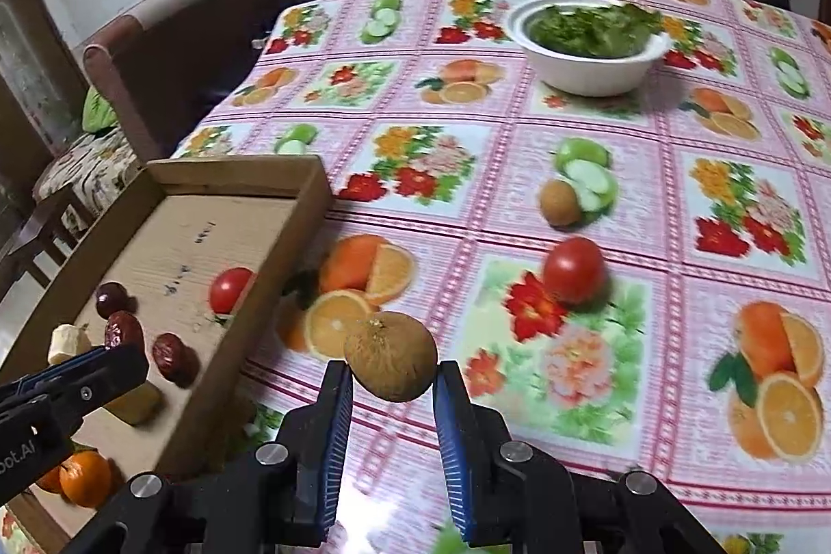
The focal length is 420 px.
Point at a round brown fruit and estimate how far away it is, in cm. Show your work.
Position in the image: (391, 351)
Opposite edges: (372, 315), (415, 398)
Size in the image = √((415 - 372)² + (398 - 315)²) = 93 px
Real size ≈ 2.6 cm
Depth = focal length × real size / size in the image = 420 × 2.6 / 93 = 11.7 cm
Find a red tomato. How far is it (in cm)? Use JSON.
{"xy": [574, 274], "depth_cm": 18.5}
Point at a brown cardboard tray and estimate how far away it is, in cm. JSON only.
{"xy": [190, 219], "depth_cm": 32.7}
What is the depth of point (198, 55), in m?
1.248
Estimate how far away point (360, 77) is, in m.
0.420
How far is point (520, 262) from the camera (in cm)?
22.6
